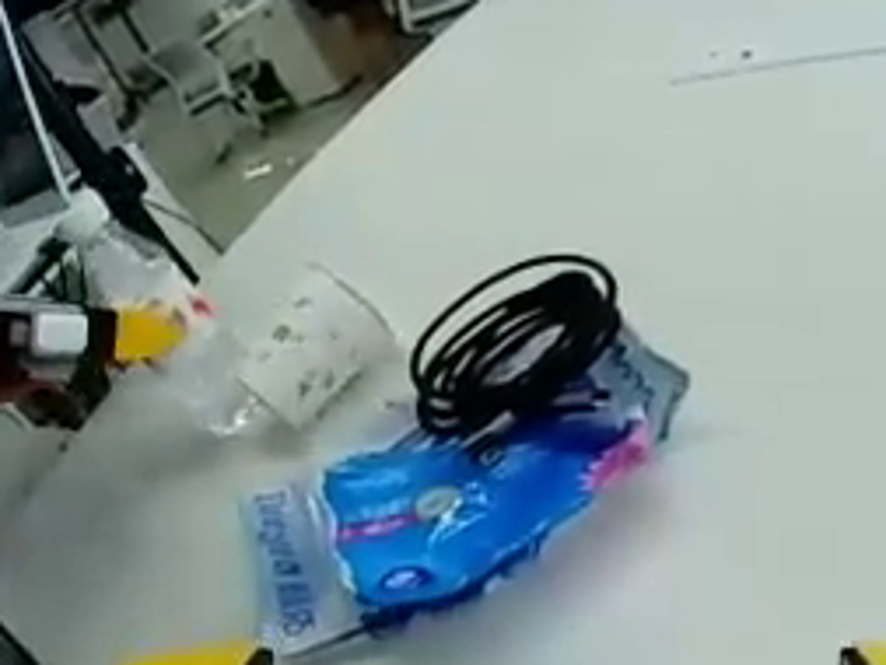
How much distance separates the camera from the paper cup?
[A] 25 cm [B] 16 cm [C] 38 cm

[C]

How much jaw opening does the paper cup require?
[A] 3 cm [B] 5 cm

[B]

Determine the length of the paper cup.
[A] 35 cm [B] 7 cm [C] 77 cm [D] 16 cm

[B]

